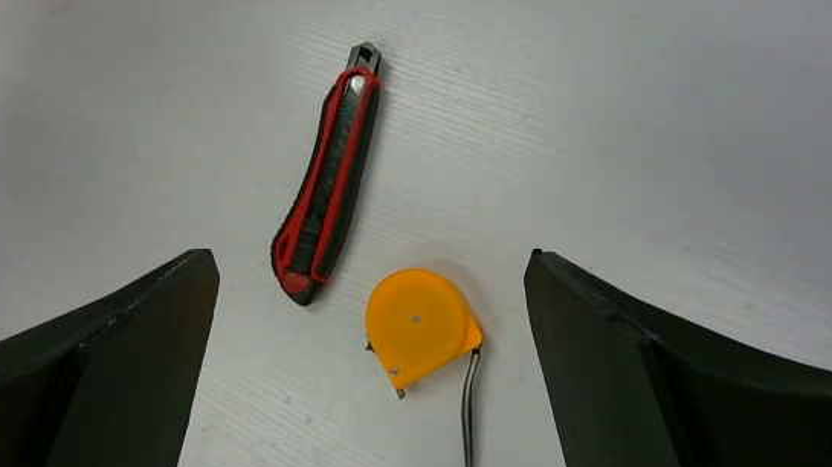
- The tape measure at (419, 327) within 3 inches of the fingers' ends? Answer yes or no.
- no
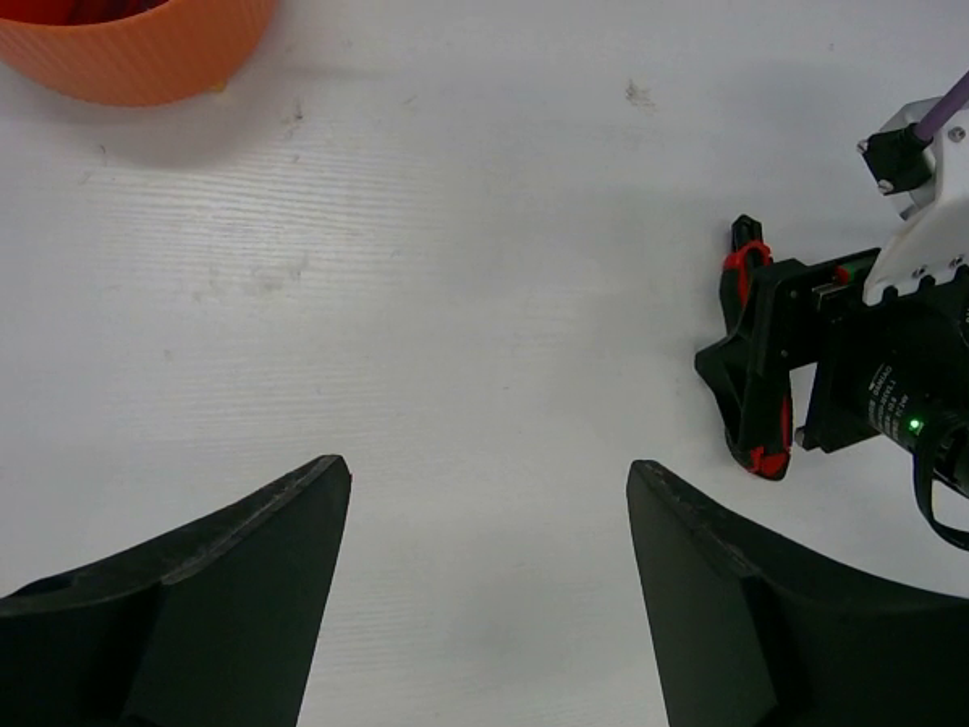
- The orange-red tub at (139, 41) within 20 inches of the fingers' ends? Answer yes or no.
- yes
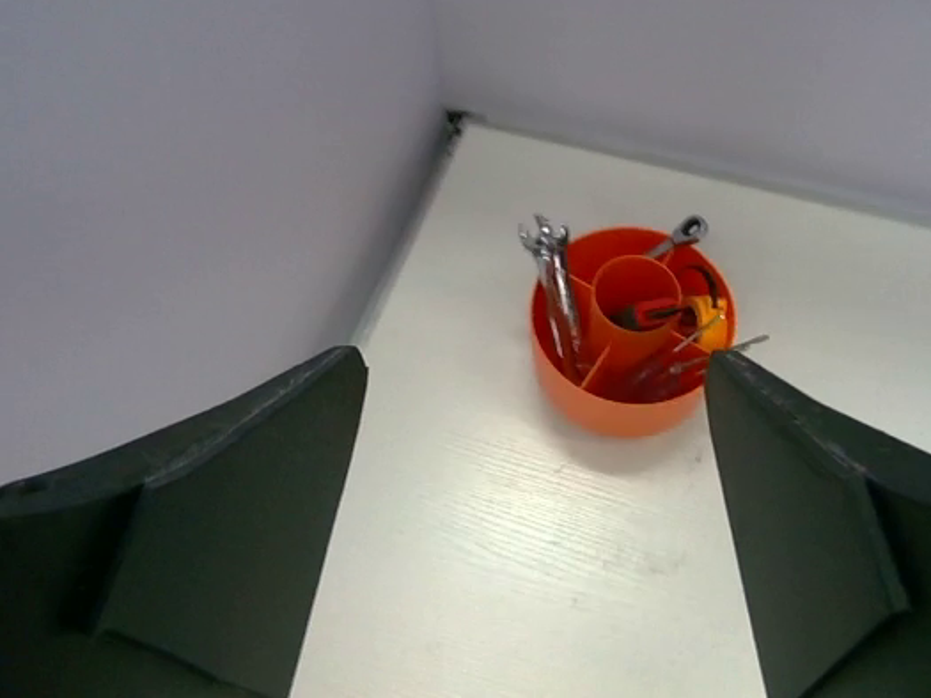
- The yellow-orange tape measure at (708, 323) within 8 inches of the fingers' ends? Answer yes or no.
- no
